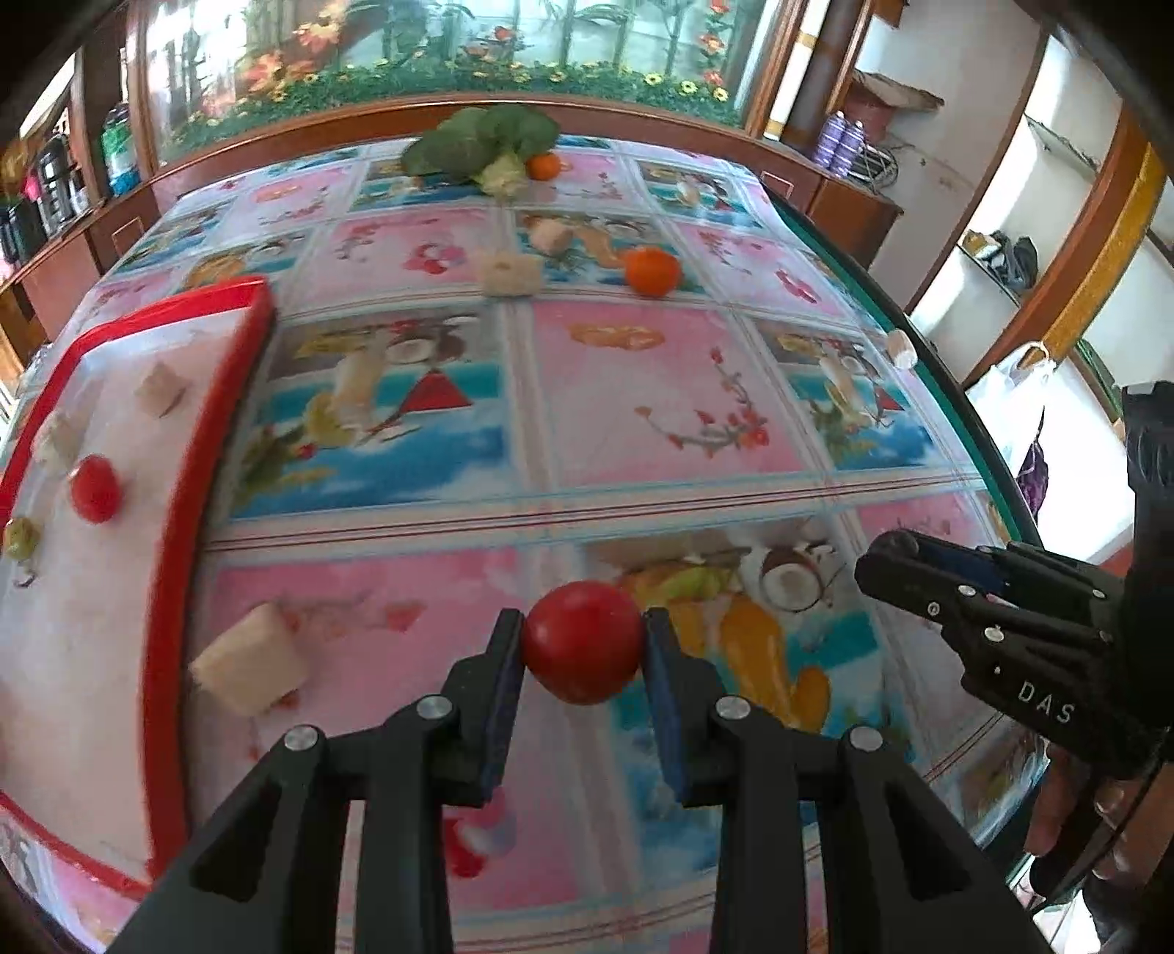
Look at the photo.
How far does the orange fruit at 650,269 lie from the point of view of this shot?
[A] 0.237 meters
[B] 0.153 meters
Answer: A
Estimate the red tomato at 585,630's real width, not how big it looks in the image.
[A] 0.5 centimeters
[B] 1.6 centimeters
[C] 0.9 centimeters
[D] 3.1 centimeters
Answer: D
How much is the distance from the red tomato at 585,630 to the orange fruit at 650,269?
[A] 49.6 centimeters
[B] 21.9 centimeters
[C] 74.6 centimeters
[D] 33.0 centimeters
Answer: B
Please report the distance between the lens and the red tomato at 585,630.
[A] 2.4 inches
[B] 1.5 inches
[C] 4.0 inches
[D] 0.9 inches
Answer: C
